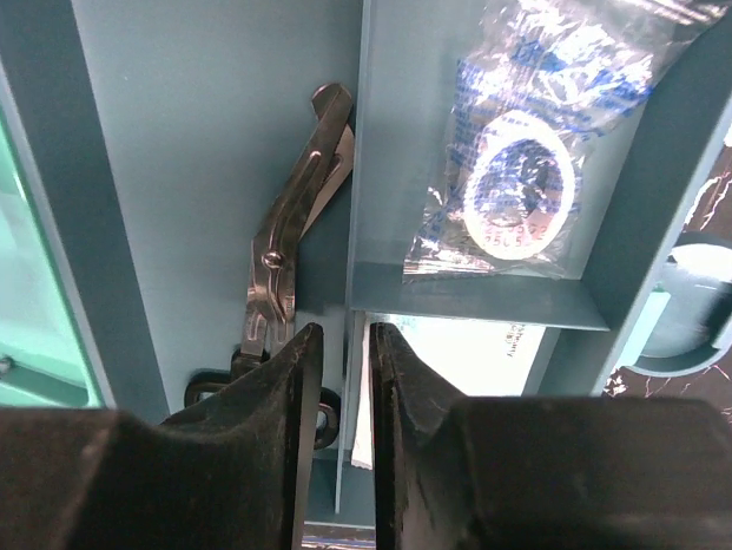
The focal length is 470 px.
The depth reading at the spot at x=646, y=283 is 11.5 centimetres.
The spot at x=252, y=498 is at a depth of 6.2 centimetres.
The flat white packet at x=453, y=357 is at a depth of 15.4 centimetres.
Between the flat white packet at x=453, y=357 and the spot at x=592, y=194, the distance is 6.6 centimetres.
